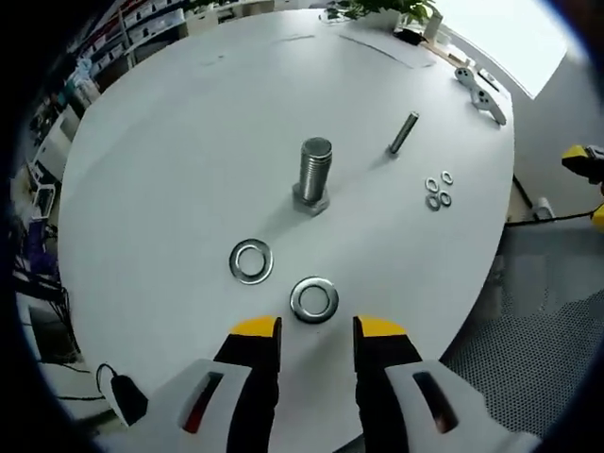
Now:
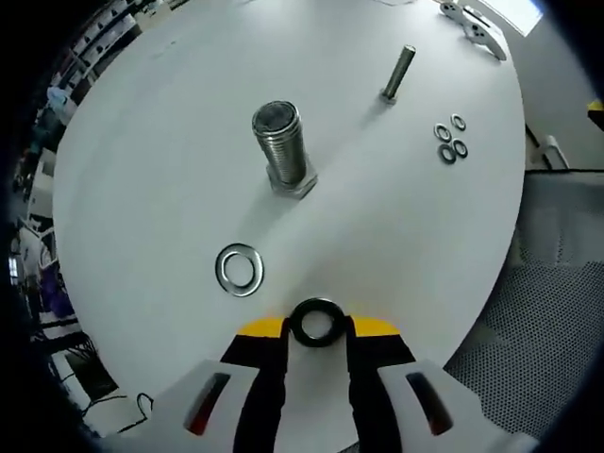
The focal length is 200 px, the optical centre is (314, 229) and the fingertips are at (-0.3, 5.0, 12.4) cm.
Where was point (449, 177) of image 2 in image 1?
[433, 221]
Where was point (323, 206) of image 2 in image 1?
[330, 224]
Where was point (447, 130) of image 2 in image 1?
[436, 184]
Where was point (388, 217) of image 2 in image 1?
[380, 243]
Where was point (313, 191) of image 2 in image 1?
[325, 212]
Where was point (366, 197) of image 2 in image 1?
[364, 224]
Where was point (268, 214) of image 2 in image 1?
[285, 222]
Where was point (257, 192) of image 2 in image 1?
[279, 203]
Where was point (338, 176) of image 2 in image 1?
[346, 204]
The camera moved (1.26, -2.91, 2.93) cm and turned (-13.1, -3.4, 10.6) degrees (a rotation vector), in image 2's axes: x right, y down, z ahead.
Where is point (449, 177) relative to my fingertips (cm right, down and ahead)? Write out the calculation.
Same point in image 1: (433, 221)
Lens distortion: too large to triangulate
Depth by eye: about 13.2 cm
Right of the camera: about 11.0 cm
Down from the camera: about -4.2 cm
Offset = (right, down, depth) - fingertips = (11.0, -4.2, 13.2) - (-0.3, 5.0, 12.4) = (11.3, -9.2, 0.8) cm
Between the fingers? no
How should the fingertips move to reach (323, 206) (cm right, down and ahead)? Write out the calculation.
Same point in image 1: (330, 224)
Lens distortion: small
Corrected for the turn = (330, 224) rotated by (13.1, 3.4, -10.6) degrees = (337, 173)
Shift in y = 173 - 206 = -33 px
Pixels from centre = 173 - 229 = -56 px
Depth = (focal length * move down - pixels from centre * move ahead) / shift = (200 * (-2.91) - (-56) * 2.93) / (-33) = (-582 - (-164.08)) / (-33) = -417.92 / (-33) = 12.7 cm
Right of the camera = (x - centre x) * depth / focal length = (323 - 314) * 12.7 / 200 = 0.6 cm
Down from the camera = (y - centre y) * depth / focal length = (206 - 229) * 12.7 / 200 = -1.5 cm
Offset = (right, down, depth) - fingertips = (0.6, -1.5, 12.7) - (-0.3, 5.0, 12.4) = (0.9, -6.5, 0.3) cm
Between the fingers? no
